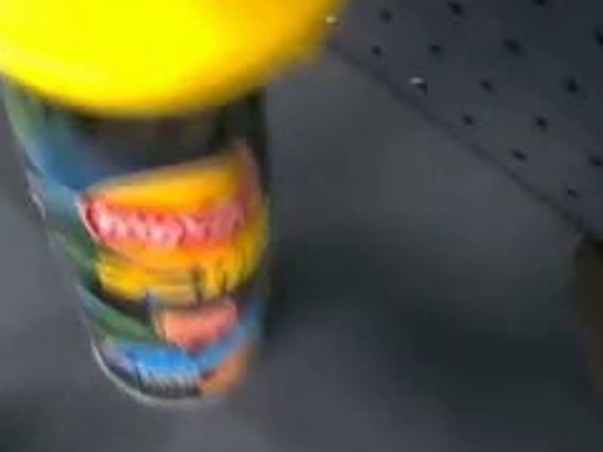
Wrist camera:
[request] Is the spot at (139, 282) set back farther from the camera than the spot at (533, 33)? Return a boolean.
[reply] false
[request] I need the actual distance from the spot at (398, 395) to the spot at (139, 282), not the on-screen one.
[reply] 16 cm
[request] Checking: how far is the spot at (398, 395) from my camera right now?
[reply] 32 cm
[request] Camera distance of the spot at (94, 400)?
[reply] 30 cm
